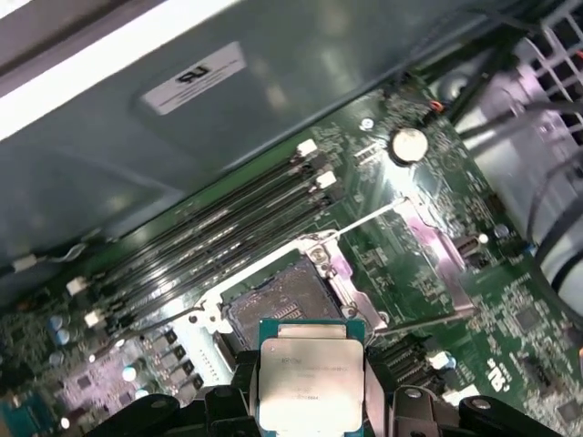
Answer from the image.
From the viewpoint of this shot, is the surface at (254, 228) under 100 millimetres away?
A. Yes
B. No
B. No

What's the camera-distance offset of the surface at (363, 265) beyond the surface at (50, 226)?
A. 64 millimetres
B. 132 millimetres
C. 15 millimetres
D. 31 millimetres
A. 64 millimetres

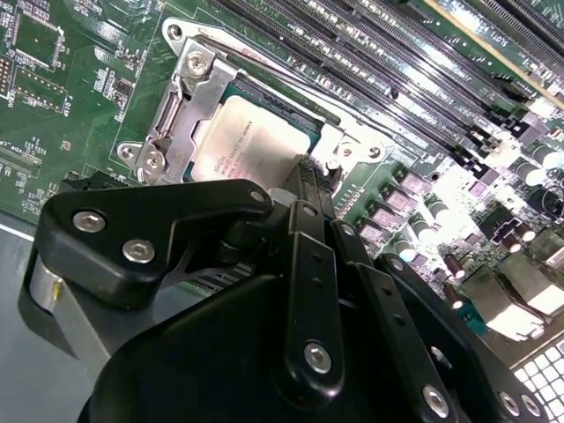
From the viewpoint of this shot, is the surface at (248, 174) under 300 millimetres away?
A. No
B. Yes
B. Yes

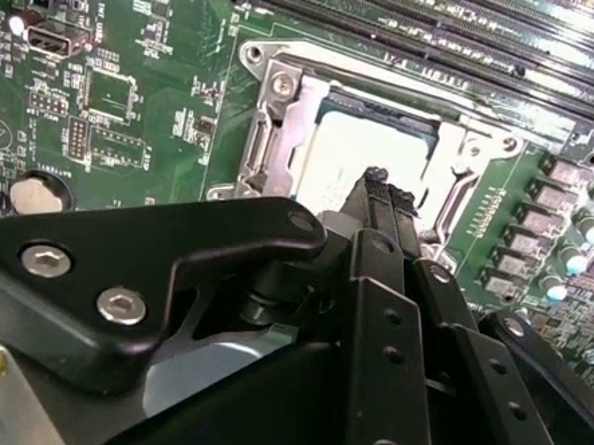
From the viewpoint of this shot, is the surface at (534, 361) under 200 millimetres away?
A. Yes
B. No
A. Yes

